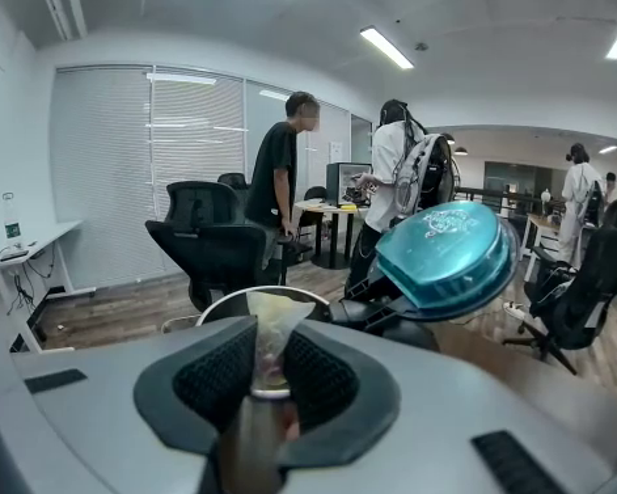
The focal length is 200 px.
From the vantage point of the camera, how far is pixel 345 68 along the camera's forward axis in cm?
289.0

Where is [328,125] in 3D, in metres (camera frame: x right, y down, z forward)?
(0.388, -2.020, 2.980)

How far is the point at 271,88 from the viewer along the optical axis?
215.0 centimetres

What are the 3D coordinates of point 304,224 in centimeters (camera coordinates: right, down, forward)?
(-5.5, -32.8, 292.3)

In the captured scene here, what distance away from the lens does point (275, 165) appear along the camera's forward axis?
1.057m

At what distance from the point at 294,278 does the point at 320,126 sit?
2.408 m

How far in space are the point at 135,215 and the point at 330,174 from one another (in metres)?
2.212

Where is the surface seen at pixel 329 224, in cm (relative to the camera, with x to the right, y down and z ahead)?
(32.5, -33.9, 305.2)

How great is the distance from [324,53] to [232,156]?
256.9 cm

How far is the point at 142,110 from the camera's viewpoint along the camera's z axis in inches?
50.91

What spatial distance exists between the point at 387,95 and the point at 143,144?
468.0 centimetres

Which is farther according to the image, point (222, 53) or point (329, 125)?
point (329, 125)

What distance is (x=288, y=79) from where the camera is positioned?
2.268m

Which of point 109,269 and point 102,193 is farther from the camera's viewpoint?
point 109,269

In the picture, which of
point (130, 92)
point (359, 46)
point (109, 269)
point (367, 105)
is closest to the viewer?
point (130, 92)

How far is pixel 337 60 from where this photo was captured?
2.721 metres

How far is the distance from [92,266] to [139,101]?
186.1 cm

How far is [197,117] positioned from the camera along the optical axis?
169.5 centimetres

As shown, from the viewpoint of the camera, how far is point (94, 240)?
4.399ft

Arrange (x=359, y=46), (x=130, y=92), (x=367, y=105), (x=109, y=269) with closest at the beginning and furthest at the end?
(x=130, y=92) < (x=109, y=269) < (x=359, y=46) < (x=367, y=105)

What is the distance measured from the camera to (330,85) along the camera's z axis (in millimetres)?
2797

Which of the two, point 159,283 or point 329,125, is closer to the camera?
point 159,283

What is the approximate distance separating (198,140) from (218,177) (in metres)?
0.487
